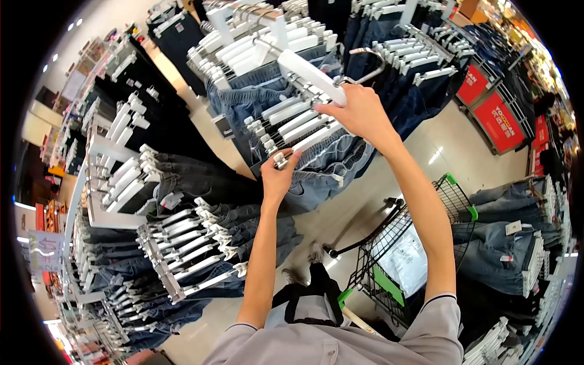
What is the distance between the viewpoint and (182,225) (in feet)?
1.357

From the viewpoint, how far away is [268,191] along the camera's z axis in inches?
16.57

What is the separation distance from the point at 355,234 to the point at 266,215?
1.198 metres

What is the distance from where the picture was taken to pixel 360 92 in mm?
247

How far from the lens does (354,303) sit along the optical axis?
1312mm

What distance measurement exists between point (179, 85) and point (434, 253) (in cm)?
275.2

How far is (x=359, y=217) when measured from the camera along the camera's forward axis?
1.528m

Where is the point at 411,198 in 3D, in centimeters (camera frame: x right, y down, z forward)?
(18.2, 0.6, 26.7)

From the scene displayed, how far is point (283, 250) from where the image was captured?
66.9 centimetres

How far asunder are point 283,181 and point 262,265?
0.198 meters

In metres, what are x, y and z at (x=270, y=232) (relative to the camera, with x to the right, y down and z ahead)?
(-0.069, 0.086, 0.421)

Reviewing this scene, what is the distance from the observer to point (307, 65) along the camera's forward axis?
23.8cm

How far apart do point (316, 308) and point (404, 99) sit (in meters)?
0.801

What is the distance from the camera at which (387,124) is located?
0.249m

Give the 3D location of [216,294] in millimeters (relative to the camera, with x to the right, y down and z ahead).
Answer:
(-303, 359, 551)

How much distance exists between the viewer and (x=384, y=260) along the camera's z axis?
38.47 inches

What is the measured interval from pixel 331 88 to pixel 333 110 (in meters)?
0.041

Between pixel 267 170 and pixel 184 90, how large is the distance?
224.8 cm

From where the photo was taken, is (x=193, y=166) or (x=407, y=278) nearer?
(x=193, y=166)
